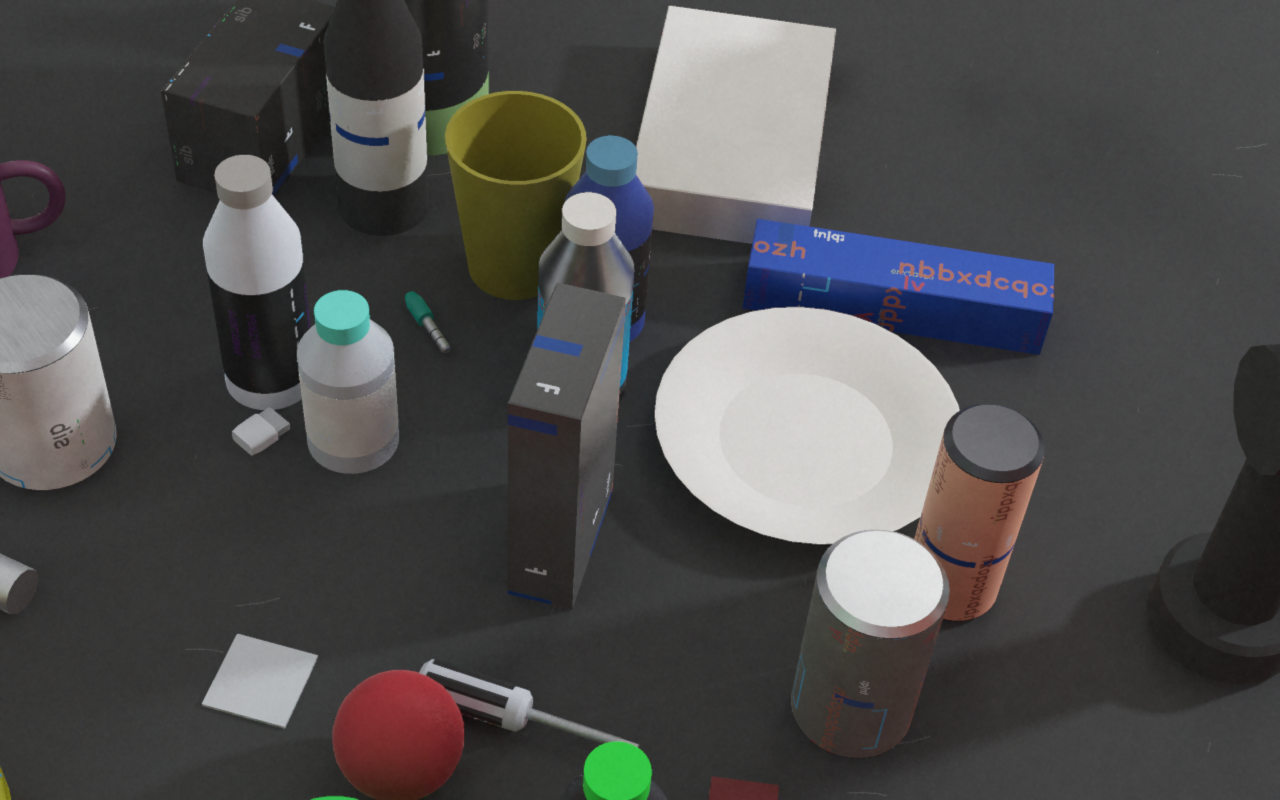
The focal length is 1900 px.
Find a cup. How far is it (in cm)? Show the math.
Location: (512, 209)
Edge pixels: (486, 291), (524, 91)
Size in the image = √((524 − 486)² + (291 − 91)²) = 204 px
Real size ≈ 12.9 cm
Distance = focal length × real size ÷ size in the image = 1900 × 12.9 ÷ 204 = 120.1 cm
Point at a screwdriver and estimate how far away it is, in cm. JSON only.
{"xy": [501, 702], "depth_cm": 99.6}
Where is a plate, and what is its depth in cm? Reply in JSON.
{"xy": [804, 423], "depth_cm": 116.0}
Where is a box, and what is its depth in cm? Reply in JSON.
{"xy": [563, 443], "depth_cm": 95.8}
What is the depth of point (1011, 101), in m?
1.379
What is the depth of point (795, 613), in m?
1.072
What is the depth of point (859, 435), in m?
1.156
